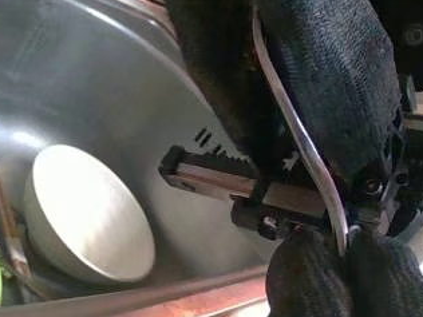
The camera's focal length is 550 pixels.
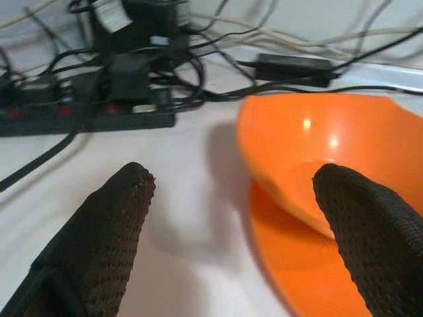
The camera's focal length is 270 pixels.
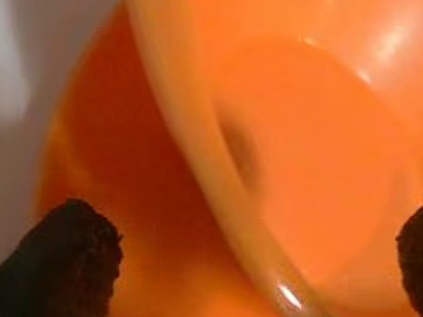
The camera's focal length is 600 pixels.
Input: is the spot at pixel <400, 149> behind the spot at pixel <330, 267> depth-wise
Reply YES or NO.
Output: YES.
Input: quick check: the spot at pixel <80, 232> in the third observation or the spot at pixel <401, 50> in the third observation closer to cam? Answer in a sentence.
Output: Pretty sure it's the spot at pixel <80, 232> in the third observation.
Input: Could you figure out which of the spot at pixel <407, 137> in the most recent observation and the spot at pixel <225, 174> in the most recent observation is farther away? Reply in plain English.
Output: The spot at pixel <407, 137> in the most recent observation, I'd say.
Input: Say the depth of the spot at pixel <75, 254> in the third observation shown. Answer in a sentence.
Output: The depth is 8.3 cm.
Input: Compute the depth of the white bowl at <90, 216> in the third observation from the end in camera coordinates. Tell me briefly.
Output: Close to 57.6 cm.
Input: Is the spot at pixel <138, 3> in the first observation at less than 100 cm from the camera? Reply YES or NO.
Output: YES.
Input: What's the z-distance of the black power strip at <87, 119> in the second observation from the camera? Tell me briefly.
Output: Roughly 30.4 cm from the viewpoint.
